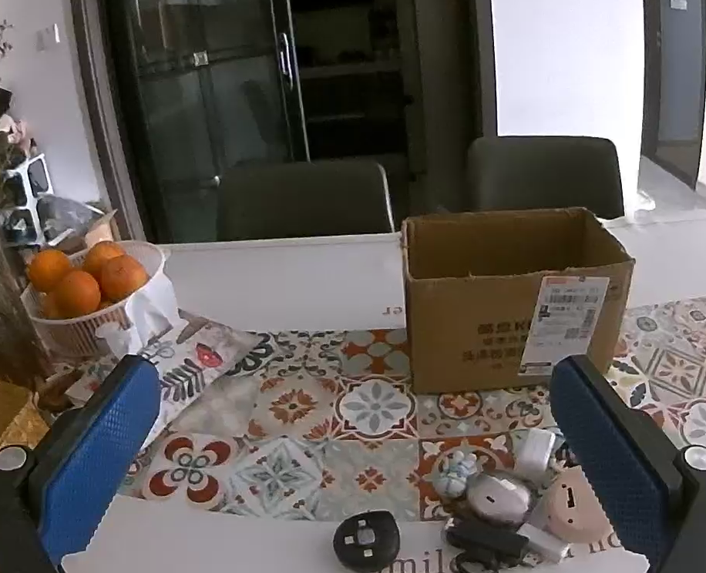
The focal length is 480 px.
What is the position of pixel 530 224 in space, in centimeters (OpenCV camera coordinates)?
(21.5, -7.1, 54.1)

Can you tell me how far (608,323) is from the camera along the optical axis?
439mm

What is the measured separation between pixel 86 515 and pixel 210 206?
199.7 cm

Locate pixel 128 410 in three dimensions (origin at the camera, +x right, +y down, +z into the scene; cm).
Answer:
(-5.1, 3.0, 9.7)

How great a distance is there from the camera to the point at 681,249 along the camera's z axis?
701mm

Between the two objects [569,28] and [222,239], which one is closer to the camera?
[222,239]

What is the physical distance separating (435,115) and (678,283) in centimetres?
134.4

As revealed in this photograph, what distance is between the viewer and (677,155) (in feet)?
9.981

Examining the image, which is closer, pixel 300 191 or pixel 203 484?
pixel 203 484

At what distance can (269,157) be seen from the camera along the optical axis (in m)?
1.805

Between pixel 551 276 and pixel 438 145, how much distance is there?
152.1 centimetres

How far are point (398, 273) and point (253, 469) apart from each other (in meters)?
0.409

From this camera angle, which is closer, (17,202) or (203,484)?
(203,484)

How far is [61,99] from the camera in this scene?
1.596 metres

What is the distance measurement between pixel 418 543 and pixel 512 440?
147 mm

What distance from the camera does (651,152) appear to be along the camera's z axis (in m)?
3.353

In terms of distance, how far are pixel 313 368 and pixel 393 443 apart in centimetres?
15.9

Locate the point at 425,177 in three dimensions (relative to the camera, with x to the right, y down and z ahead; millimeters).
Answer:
(303, -448, 1910)

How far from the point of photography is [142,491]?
1.403ft

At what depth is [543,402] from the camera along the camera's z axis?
483 millimetres

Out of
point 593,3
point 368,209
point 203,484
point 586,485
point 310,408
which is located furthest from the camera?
point 593,3

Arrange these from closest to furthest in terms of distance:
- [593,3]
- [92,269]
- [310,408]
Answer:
[310,408] → [92,269] → [593,3]

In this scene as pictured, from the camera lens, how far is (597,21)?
4.322ft
